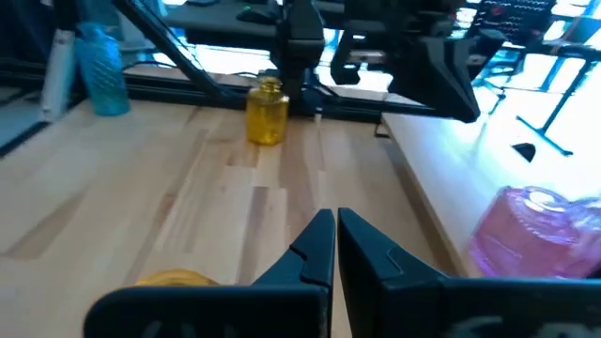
Question: Taking depth into account, what's the distance between the pink vase at (x=537, y=235) and the blue vase at (x=99, y=54)?
Answer: ~0.583 m

Question: What does the blue vase at (x=99, y=54) measure lengthwise?
Answer: ~0.139 m

Question: Which is the far one, the blue vase at (x=99, y=54) or the pink vase at (x=537, y=235)?
Answer: the blue vase

